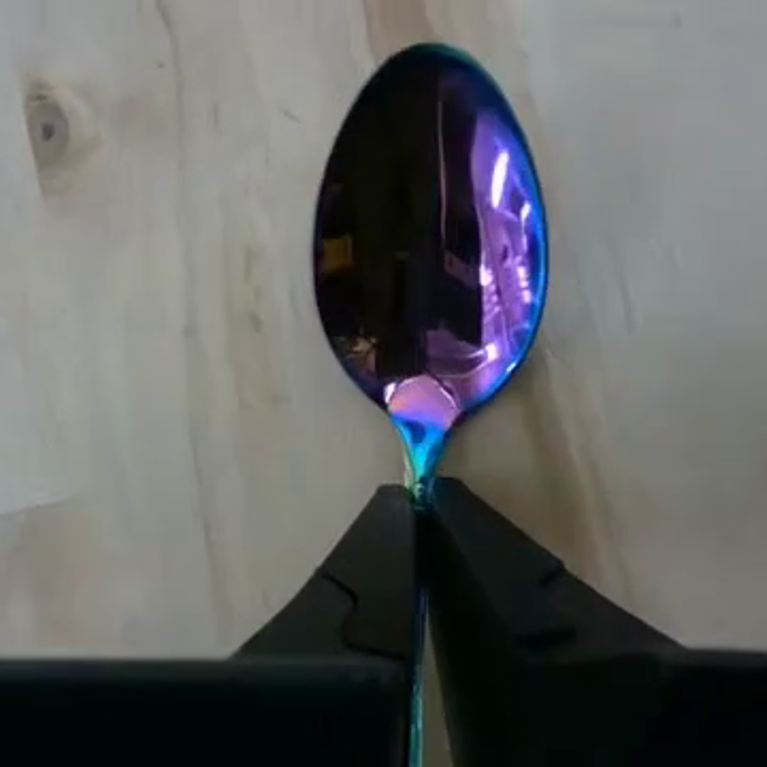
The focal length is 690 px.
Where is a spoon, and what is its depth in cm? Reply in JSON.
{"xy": [431, 224], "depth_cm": 10.4}
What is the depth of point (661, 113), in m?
0.104
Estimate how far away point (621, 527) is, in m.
0.103
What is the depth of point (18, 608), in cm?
11.9
